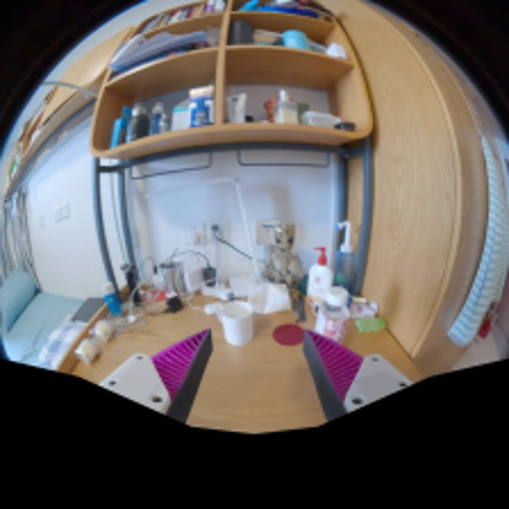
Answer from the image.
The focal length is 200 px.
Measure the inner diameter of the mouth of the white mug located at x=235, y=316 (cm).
7

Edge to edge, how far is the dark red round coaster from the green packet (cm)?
15

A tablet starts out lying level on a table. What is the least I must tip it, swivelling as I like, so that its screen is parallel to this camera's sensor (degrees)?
69

